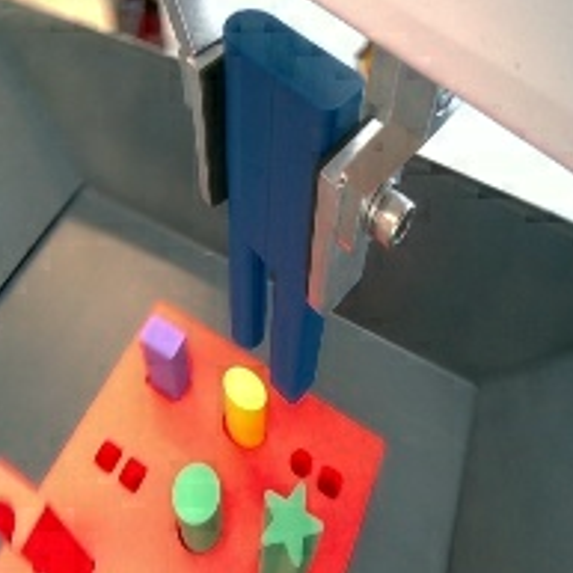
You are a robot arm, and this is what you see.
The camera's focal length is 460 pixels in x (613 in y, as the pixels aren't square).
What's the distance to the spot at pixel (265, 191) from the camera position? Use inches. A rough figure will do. 5 inches
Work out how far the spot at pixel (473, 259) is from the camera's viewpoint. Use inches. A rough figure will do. 17 inches
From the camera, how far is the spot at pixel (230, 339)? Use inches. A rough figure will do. 19 inches
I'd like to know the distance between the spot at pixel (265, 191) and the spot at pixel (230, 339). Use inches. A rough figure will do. 14 inches
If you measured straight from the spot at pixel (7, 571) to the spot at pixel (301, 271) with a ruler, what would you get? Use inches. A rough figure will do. 12 inches
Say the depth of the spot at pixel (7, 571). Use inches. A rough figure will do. 12 inches
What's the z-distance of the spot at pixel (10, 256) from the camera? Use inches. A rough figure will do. 20 inches
